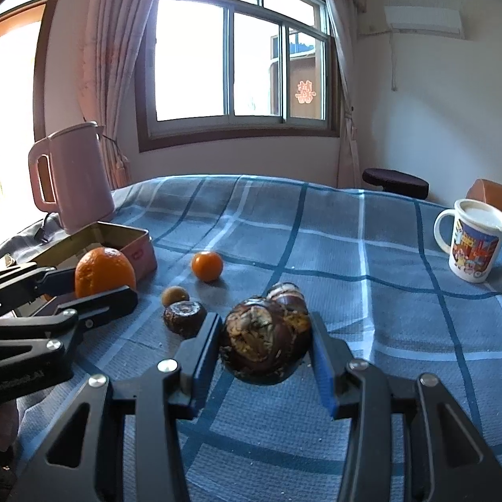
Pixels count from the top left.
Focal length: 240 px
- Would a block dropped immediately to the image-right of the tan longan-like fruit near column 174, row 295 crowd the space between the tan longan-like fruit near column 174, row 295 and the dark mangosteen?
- yes
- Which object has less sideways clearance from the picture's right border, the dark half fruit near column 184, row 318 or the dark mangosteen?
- the dark mangosteen
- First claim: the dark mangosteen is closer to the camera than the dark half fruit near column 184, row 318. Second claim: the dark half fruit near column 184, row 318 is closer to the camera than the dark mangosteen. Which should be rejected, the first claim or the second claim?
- the second claim
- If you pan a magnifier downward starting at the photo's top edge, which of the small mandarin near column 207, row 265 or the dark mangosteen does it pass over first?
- the small mandarin
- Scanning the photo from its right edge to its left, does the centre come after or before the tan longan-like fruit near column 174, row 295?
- before
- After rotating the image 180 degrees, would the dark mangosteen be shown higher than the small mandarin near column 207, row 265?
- yes
